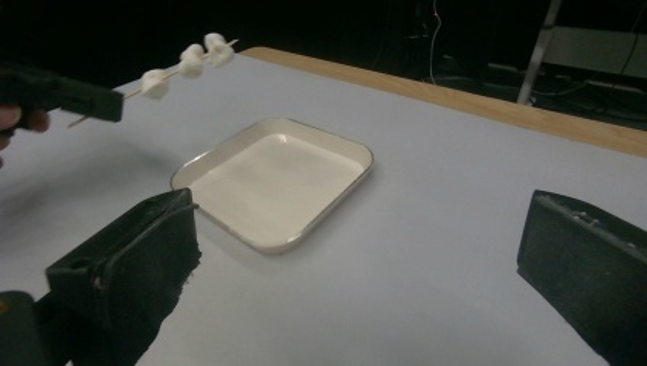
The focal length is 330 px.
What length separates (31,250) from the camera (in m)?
0.27

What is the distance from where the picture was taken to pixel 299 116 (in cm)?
41.5

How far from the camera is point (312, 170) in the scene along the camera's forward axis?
32.6cm

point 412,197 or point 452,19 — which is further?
point 452,19

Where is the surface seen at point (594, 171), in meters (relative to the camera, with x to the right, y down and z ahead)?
(0.247, -0.010, 0.299)

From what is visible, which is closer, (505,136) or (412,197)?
(412,197)

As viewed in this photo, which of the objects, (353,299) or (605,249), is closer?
(605,249)

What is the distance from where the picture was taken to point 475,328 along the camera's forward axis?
0.653ft

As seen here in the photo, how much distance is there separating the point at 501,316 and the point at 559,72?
201.9 cm

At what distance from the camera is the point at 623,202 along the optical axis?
26.9cm

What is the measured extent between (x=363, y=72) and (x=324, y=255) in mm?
404

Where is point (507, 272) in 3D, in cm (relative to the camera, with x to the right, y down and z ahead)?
(12.7, 6.2, 22.7)

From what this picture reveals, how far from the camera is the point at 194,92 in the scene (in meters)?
0.49

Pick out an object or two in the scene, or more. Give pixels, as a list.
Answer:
- skewer (164,75)

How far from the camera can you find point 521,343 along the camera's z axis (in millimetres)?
190

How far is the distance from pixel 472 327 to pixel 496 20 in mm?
1693

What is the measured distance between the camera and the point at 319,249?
25.3 cm

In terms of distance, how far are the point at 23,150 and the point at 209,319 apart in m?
0.36
